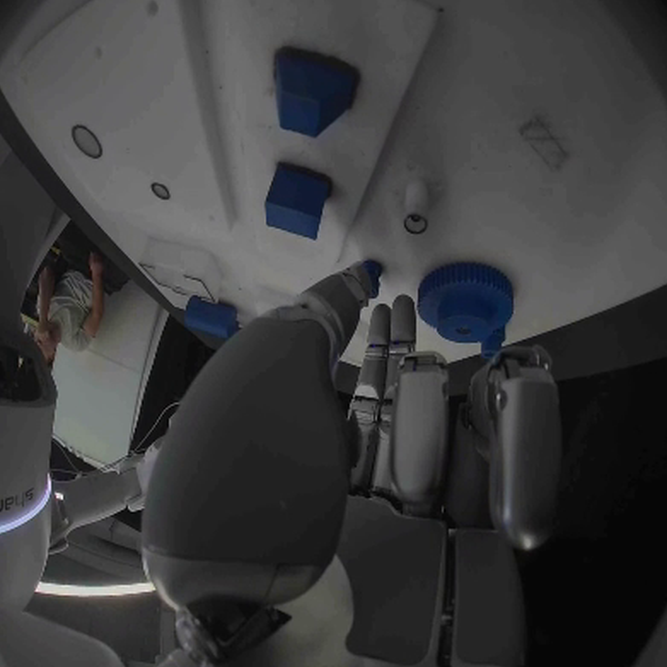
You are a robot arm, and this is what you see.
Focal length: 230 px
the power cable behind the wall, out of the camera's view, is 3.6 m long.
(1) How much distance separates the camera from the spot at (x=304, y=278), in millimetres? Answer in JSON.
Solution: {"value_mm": 166}
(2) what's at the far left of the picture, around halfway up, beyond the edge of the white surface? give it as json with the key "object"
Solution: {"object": "person"}
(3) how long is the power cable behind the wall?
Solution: 3.6 m
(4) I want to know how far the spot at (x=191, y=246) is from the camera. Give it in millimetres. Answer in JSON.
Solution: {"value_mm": 157}
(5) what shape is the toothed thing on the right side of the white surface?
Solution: it's round, like a thick disc with teeth around its rim.
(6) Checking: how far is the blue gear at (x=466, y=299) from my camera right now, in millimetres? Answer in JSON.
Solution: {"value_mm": 114}
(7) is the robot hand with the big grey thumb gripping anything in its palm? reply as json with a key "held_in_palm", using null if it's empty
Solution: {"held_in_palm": null}
